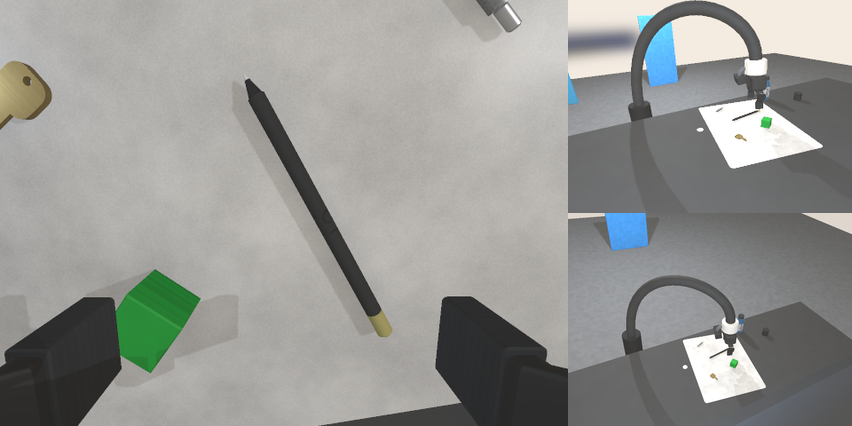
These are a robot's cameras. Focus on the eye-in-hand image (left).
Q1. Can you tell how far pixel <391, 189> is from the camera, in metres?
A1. Looks like 0.14 m.

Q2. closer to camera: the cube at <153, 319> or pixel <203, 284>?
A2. That would be the cube at <153, 319>.

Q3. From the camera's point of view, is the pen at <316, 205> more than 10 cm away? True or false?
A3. true

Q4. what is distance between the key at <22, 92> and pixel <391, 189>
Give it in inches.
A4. My estimate is 7 in.

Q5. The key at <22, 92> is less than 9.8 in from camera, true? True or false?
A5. true

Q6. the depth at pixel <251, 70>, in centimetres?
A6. Approximately 13 cm.

